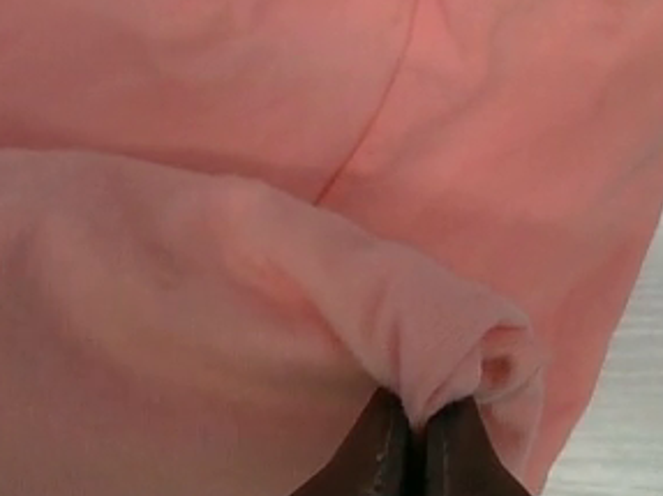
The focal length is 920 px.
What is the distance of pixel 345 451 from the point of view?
0.367 feet

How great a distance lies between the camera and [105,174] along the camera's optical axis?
0.174 m

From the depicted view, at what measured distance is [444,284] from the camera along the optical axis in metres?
0.138

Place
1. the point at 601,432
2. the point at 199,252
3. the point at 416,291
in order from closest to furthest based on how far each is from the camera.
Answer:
the point at 416,291
the point at 199,252
the point at 601,432

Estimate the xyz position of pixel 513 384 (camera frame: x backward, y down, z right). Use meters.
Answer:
(-0.138, 0.021, 0.028)

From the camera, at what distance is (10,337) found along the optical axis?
0.560 feet

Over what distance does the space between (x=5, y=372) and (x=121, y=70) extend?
3.21 inches

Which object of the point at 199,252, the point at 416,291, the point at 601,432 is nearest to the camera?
the point at 416,291

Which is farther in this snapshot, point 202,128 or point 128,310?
point 202,128

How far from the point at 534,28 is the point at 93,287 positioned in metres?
0.118

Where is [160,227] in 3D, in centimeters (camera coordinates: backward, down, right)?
(-16.3, -0.3, -2.9)

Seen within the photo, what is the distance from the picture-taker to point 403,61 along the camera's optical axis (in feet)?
0.713

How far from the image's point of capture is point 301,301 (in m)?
0.151

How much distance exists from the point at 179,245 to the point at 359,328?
1.49 inches

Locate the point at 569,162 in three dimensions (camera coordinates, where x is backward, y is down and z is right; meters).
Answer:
(-0.219, -0.021, 0.058)

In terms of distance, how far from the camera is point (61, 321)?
16.7 cm

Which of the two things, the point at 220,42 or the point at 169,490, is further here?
the point at 220,42

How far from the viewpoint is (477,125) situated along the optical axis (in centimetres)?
21.9

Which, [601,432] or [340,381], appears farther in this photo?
[601,432]

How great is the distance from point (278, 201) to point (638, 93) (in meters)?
0.107

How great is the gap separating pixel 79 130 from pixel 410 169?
0.078 metres

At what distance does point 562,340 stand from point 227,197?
0.107m

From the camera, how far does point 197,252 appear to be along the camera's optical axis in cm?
15.8
